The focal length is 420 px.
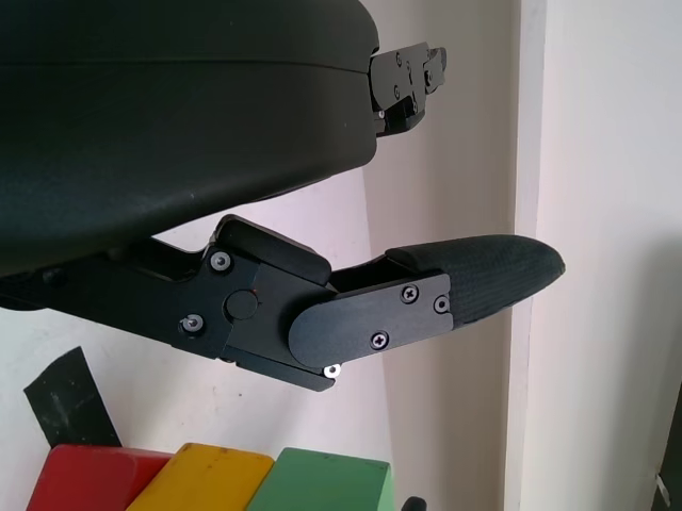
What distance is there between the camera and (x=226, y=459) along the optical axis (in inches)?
6.81

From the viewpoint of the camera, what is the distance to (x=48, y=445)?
176 mm

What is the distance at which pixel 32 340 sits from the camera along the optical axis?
170mm

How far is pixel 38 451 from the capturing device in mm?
172

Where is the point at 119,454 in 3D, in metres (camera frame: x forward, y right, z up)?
(0.169, -0.090, -0.082)

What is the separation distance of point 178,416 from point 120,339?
7.4 centimetres

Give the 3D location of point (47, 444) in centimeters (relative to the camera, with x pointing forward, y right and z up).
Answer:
(17.5, -12.4, -8.1)

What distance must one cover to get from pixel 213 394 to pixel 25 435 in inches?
5.50

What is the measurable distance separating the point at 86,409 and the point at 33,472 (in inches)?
1.18

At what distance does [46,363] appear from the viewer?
17.5cm

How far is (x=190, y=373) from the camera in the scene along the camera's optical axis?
27.2 centimetres

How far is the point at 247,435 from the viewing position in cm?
34.9

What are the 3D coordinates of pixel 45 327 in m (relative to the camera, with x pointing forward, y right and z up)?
(0.175, -0.125, -0.032)

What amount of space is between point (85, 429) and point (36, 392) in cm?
3.4

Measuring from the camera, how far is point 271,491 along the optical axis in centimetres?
15.8

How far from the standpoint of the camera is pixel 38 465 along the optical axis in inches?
6.75
